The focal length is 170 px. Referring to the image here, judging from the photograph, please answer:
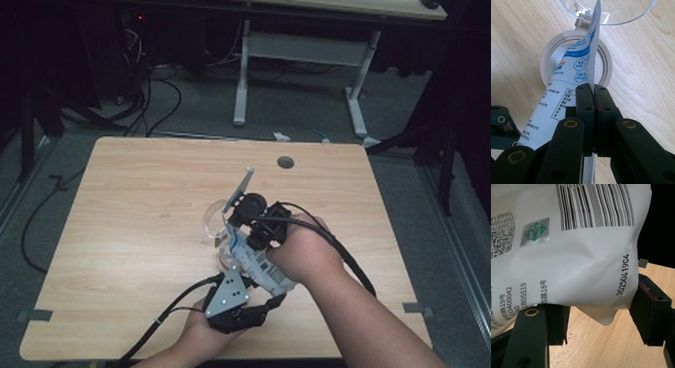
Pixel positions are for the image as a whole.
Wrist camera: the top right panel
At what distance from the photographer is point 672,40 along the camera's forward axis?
0.981 feet

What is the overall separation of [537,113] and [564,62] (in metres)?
0.054

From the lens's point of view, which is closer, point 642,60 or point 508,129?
point 508,129

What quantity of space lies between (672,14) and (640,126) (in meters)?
0.302

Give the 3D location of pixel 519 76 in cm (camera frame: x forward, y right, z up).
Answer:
(25.5, -10.0, 2.4)

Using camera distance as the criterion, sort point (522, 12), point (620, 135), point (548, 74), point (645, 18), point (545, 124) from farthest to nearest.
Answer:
point (645, 18) > point (522, 12) > point (548, 74) > point (545, 124) > point (620, 135)

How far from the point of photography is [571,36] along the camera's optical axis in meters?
0.175

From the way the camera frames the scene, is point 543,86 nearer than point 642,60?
Yes

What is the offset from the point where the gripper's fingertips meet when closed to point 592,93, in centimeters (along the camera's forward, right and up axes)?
(-1.1, 0.2, 0.6)

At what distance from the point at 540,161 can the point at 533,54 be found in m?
0.221

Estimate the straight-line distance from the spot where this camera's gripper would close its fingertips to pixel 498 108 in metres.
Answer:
0.064

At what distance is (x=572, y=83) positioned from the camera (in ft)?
0.436

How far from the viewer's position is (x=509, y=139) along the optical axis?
4.66 inches

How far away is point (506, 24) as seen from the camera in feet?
0.812

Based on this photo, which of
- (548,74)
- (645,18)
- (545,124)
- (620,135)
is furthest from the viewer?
(645,18)

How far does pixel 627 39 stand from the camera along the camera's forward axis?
284 millimetres

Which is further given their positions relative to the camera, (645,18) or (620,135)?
(645,18)

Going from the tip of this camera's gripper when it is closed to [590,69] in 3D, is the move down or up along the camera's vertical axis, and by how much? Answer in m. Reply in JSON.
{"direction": "up", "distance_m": 0.022}

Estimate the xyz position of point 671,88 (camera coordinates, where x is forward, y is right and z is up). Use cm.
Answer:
(30.3, 15.8, 0.6)

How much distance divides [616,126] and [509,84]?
22.2cm

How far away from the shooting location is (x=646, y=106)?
11.68 inches

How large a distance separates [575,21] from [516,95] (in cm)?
14.9

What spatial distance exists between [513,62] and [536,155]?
8.81 inches

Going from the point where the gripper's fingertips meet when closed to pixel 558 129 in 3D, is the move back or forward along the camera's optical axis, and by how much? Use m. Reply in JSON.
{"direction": "back", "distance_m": 0.044}

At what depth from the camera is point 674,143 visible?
31.1 cm

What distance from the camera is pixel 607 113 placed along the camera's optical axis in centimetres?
7.8

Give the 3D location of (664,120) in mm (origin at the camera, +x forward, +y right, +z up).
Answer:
(304, 145, -50)
